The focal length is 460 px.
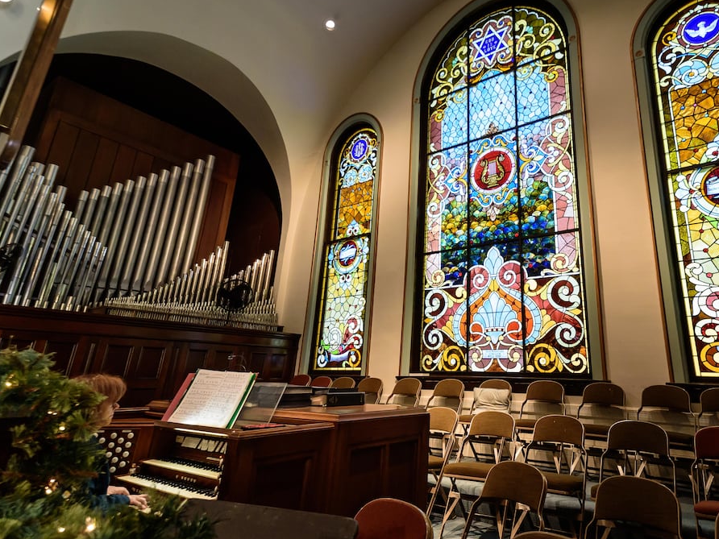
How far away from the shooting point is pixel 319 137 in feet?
24.8

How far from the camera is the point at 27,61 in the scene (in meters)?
2.99

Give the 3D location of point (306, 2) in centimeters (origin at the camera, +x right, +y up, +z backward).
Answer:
(-65, 361, -617)

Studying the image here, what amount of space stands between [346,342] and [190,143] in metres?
3.90

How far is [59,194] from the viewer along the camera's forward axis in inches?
216

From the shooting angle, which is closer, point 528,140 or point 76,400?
point 76,400

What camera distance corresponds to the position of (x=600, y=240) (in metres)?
4.24

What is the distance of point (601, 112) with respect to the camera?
447cm

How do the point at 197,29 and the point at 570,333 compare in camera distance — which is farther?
the point at 197,29

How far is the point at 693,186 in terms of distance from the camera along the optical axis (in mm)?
3787

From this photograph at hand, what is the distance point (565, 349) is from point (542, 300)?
1.79 ft

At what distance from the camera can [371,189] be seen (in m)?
6.69

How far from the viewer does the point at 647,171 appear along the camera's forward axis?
158 inches

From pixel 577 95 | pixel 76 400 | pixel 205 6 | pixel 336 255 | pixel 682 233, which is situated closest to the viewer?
pixel 76 400

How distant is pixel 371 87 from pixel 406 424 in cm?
571

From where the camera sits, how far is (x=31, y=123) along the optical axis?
6357 millimetres

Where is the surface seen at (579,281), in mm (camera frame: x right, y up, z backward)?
(2258, -124, -4349)

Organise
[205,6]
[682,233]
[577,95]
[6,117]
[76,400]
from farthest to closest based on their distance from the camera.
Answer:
[205,6] → [577,95] → [682,233] → [6,117] → [76,400]

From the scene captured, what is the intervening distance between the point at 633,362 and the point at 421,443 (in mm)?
2270

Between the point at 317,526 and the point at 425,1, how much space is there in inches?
275

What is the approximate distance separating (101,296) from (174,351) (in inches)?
38.2

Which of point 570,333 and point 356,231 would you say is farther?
point 356,231

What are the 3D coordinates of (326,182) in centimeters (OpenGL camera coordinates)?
(-42, 138, -732)
